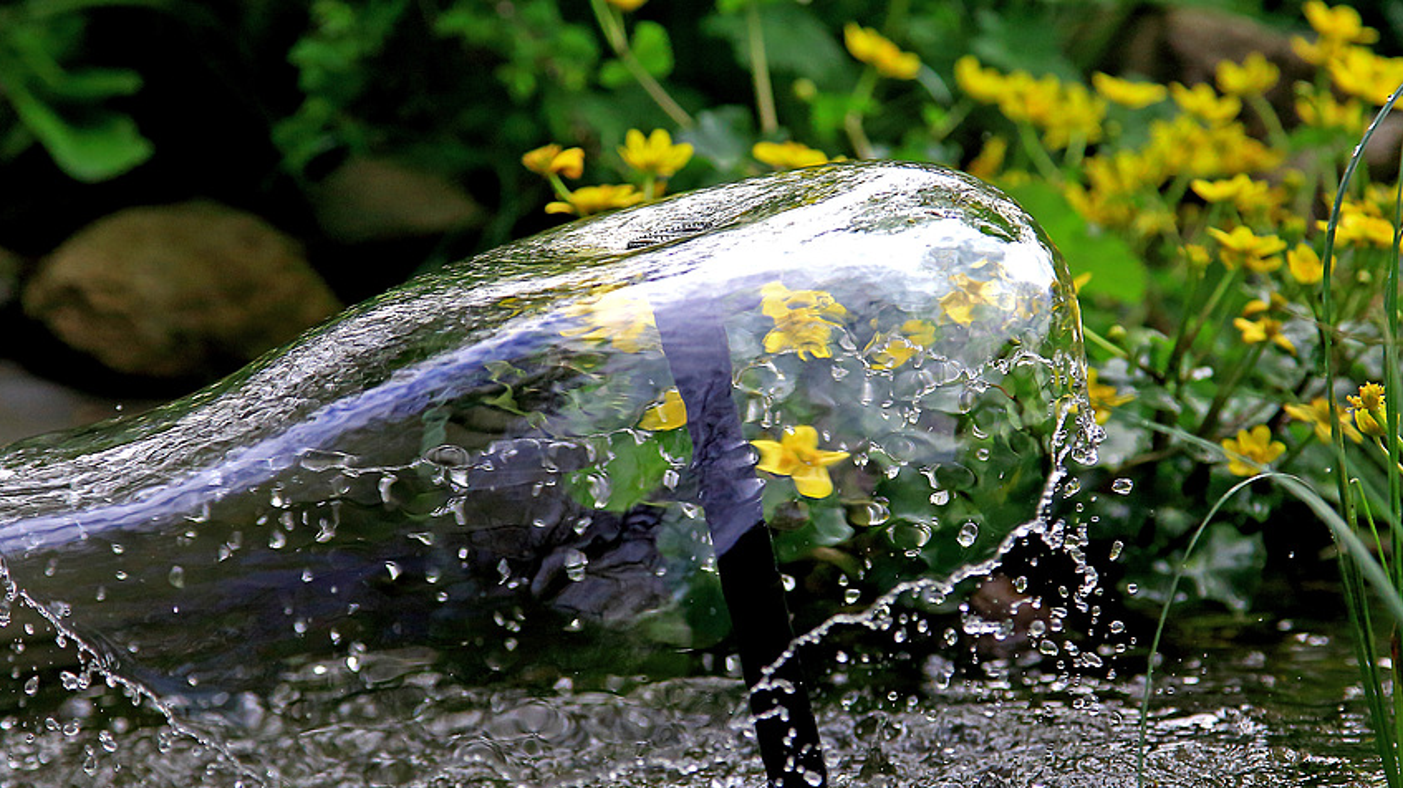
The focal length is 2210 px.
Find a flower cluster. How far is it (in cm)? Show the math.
Location: (610, 196)
Opposite edges: (527, 169), (693, 156)
Apparent size = sqrt((693 - 527)^2 + (169 - 156)^2) = 167 px
Physical size: about 6.0 cm
Distance from the camera = focal length * physical size / apparent size = 2210 * 6.0 / 167 = 79.4 cm
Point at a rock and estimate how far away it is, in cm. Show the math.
Location: (178, 290)
Opposite edges: (22, 297), (330, 290)
Apparent size = sqrt((330 - 22)^2 + (297 - 290)^2) = 308 px
Physical size: about 17.9 cm
Distance from the camera = focal length * physical size / apparent size = 2210 * 17.9 / 308 = 128.4 cm
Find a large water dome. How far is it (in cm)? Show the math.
Location: (577, 454)
Opposite edges: (14, 578), (1074, 338)
Apparent size = sqrt((1074 - 14)^2 + (578 - 338)^2) = 1087 px
Physical size: about 33.6 cm
Distance from the camera = focal length * physical size / apparent size = 2210 * 33.6 / 1087 = 68.3 cm
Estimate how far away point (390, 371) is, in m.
0.680
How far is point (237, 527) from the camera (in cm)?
68.1
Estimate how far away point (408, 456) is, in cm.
67.7
